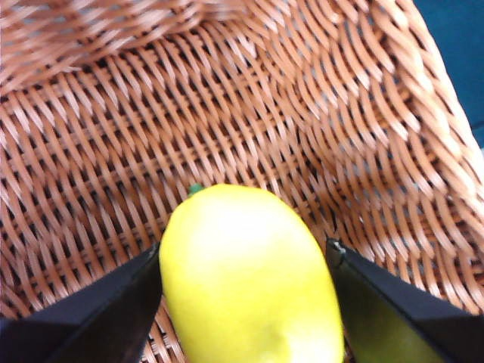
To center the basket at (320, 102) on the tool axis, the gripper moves 0.031 metres right and 0.052 metres up.
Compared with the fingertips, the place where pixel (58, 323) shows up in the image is lower.
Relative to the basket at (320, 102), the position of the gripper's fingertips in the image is lower.
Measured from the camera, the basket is 0.146 metres away.
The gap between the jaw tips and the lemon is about 0.036 metres.
